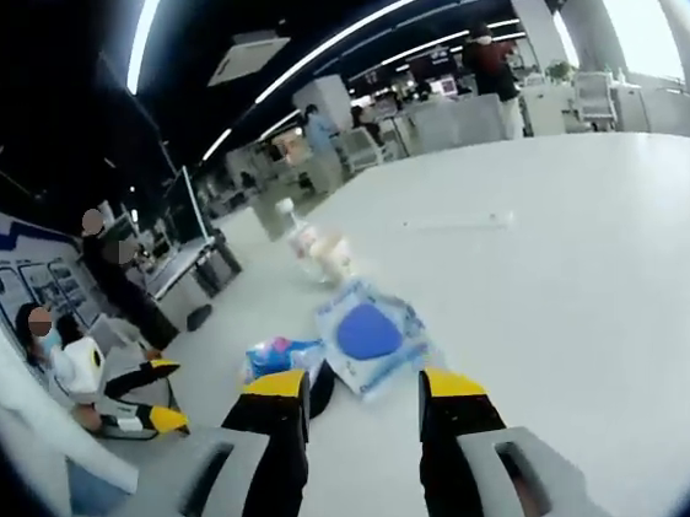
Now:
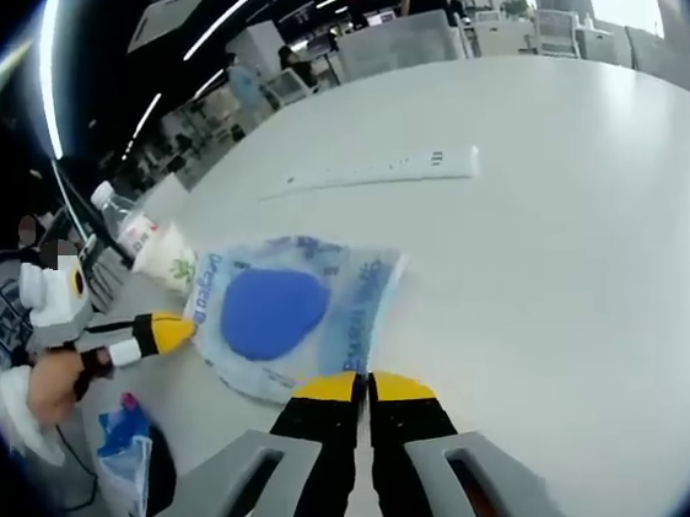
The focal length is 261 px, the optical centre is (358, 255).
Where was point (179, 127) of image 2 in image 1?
[244, 164]
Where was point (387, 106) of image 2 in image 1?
[460, 180]
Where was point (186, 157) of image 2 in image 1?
[248, 195]
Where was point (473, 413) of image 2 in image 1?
[510, 306]
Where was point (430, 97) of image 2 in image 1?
[488, 175]
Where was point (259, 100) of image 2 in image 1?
[330, 152]
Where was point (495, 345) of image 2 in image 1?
[517, 285]
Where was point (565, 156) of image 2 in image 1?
[559, 213]
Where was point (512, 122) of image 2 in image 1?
[535, 194]
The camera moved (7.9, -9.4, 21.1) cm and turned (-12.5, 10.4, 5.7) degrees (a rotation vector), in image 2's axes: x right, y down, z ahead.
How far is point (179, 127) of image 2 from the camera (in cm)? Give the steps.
Match in image 1: (244, 164)
Lens distortion: too large to triangulate
Estimated depth ~ 368.3 cm
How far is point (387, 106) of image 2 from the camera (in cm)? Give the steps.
Match in image 1: (460, 180)
Lens distortion: too large to triangulate
Estimated depth ~ 40.8 cm
